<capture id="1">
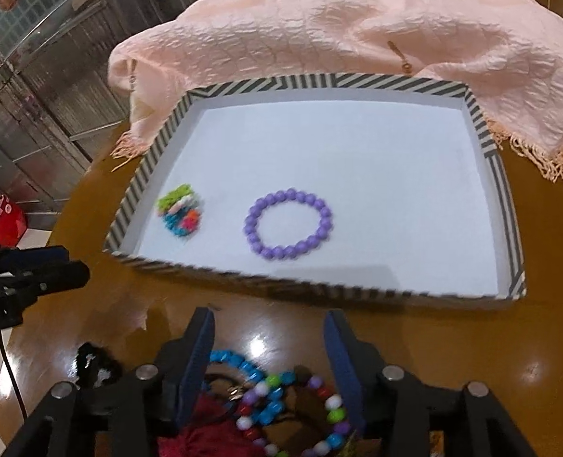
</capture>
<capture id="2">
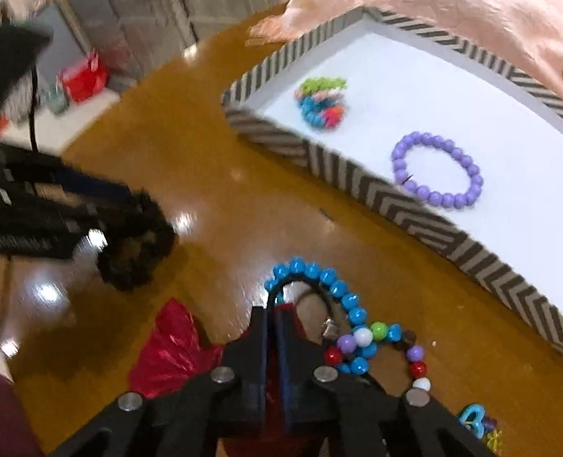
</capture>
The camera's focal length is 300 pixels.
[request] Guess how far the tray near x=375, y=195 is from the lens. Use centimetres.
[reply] 16.2 centimeters.
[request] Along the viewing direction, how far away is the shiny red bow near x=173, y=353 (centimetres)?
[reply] 14.3 centimeters.
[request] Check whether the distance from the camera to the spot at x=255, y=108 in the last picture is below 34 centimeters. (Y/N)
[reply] Y.
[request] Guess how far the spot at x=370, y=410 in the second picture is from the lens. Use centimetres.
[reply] 6.2 centimeters.
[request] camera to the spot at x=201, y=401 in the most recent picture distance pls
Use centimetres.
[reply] 6.5 centimeters.
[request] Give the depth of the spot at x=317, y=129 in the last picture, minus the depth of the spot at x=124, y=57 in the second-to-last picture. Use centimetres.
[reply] -10.8 centimeters.
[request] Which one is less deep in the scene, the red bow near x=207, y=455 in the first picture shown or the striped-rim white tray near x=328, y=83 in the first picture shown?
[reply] The red bow.
